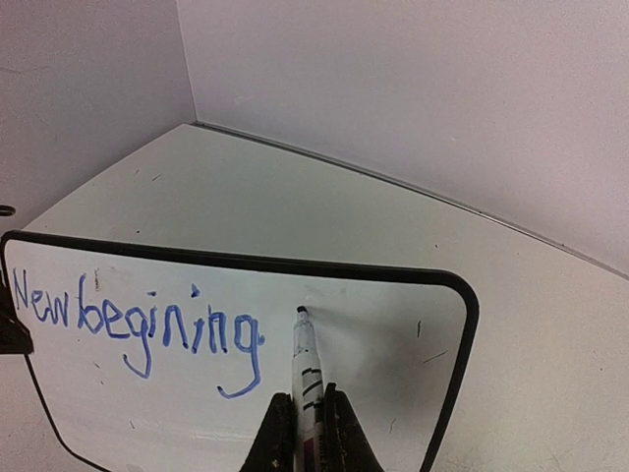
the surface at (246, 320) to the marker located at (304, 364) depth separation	5.3 centimeters
